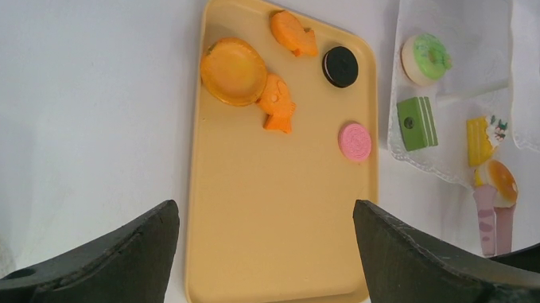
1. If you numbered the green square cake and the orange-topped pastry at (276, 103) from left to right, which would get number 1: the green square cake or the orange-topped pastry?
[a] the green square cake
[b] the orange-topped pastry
b
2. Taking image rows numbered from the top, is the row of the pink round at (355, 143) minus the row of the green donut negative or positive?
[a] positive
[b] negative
a
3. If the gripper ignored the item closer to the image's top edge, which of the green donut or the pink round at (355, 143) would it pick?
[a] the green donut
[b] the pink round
b
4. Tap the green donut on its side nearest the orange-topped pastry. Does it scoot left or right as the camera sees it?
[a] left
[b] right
b
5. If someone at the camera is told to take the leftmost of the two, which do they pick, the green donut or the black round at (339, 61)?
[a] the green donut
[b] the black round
b
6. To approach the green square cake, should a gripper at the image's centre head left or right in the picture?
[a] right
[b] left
a
